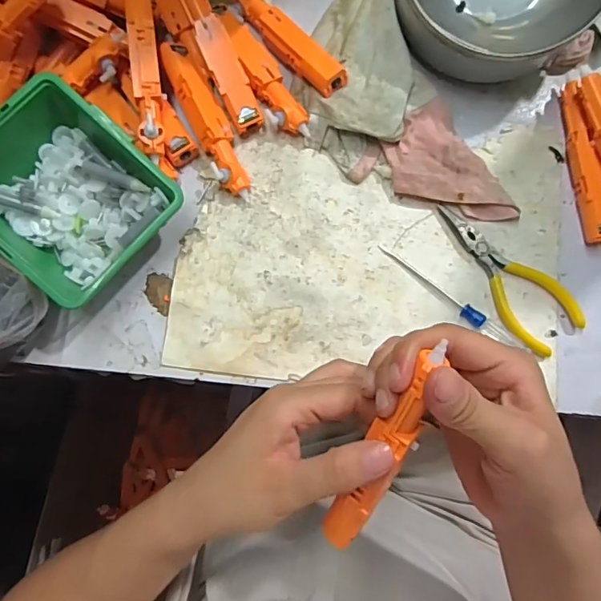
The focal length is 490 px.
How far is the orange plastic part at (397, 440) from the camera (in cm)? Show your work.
Opposite edges: (445, 339), (331, 544)
Physical size parallel to the image plane ≈ 11.1 cm
Size in the image = sqrt((445 - 331)^2 + (544 - 339)^2) = 235 px
Depth = focal length * physical size / size in the image = 490 * 11.1 / 235 = 23.1 cm
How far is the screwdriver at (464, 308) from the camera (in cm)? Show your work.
Opposite edges: (378, 246), (520, 347)
Physical size parallel to the image plane ≈ 12.5 cm
Size in the image = sqrt((520 - 378)^2 + (347 - 246)^2) = 174 px
Depth = focal length * physical size / size in the image = 490 * 12.5 / 174 = 35.2 cm
